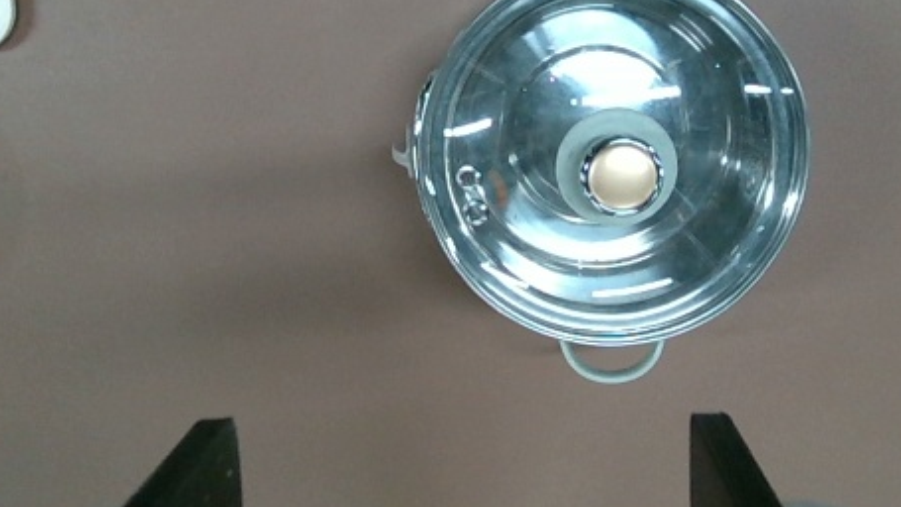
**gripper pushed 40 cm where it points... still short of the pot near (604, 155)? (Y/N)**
N

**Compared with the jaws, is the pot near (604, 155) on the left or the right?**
right

